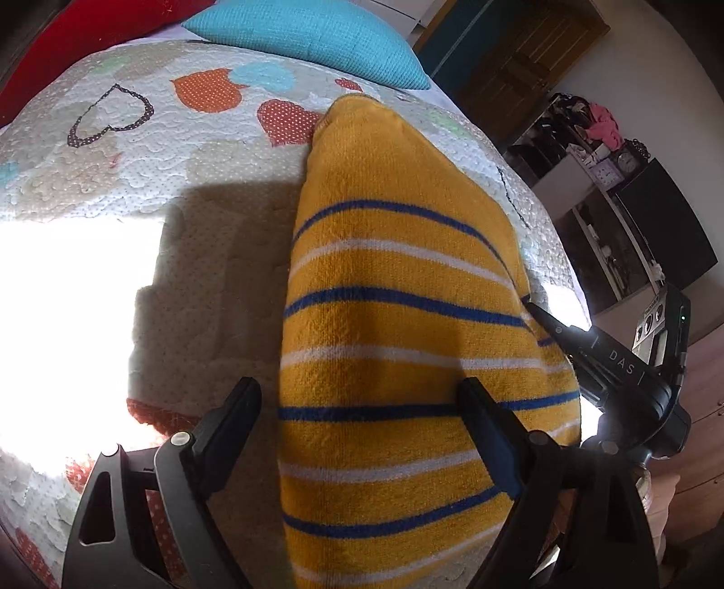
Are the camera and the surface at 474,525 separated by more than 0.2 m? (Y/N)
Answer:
N.
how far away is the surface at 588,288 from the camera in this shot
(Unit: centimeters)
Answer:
112.1
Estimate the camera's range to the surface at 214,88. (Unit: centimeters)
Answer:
20.9
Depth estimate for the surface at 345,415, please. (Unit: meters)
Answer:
0.081
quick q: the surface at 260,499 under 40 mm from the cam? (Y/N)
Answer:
N.
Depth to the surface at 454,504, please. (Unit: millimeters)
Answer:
80
